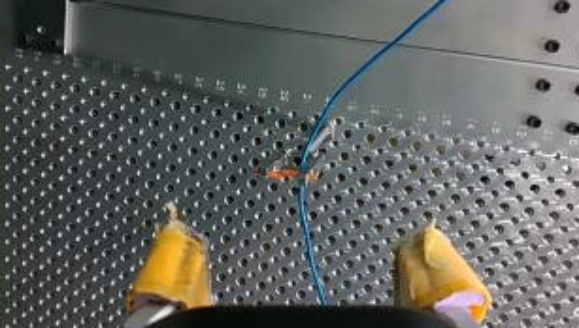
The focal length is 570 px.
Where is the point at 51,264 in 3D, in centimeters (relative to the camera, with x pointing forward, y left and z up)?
(59.0, 24.5, -10.4)

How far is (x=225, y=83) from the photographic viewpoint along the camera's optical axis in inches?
19.96

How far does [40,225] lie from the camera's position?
581mm

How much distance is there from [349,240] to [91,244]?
10.26 inches

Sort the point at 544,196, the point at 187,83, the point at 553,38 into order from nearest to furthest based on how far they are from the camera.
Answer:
the point at 553,38
the point at 544,196
the point at 187,83

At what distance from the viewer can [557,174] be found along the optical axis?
1.527 feet

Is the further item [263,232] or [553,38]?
[263,232]

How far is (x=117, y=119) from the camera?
537 millimetres

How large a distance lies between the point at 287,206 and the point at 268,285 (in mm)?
83

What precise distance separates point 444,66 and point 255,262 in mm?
248

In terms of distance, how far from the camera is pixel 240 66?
500 mm

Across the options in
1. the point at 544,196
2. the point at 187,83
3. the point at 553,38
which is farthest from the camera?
the point at 187,83

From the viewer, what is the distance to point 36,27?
0.53 metres

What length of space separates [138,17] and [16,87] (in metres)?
0.15

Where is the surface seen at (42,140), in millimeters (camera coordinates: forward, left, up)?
(558, 241, 23)

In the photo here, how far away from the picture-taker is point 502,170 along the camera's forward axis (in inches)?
18.73

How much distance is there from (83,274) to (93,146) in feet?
0.45

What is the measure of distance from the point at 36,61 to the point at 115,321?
0.27 metres

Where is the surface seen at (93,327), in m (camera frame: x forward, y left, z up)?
(0.597, 0.205, -0.170)

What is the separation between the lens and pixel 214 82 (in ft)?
1.67

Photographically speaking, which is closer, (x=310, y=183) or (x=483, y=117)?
(x=483, y=117)

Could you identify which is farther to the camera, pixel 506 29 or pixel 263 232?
pixel 263 232

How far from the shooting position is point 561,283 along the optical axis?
0.49 metres
